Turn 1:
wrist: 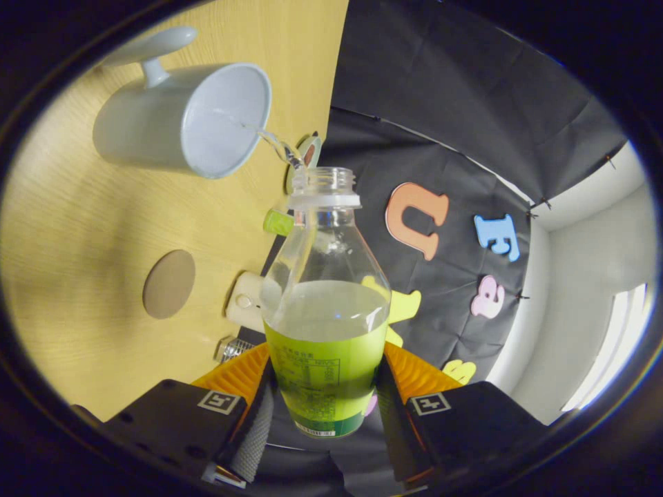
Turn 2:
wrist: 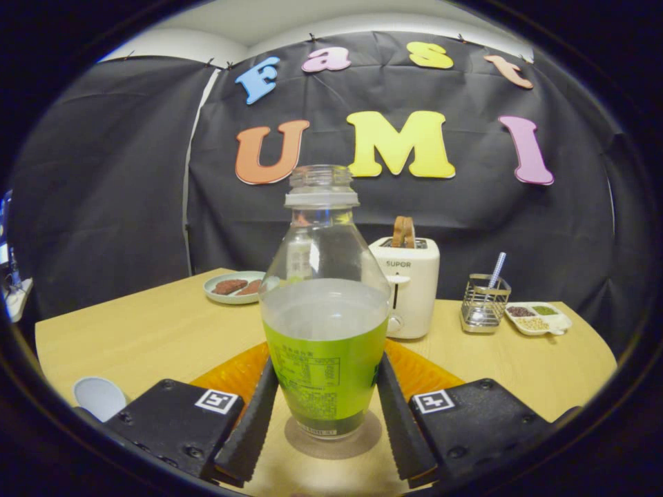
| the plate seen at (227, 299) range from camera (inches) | 17.4 |
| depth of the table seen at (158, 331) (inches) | 11.3 |
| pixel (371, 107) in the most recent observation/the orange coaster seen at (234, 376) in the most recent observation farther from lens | pixel (371, 107) in the most recent observation |
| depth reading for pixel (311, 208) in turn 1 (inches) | 3.7 |
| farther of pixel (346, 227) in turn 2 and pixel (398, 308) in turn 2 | pixel (398, 308) in turn 2 |
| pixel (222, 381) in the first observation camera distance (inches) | 3.1 |
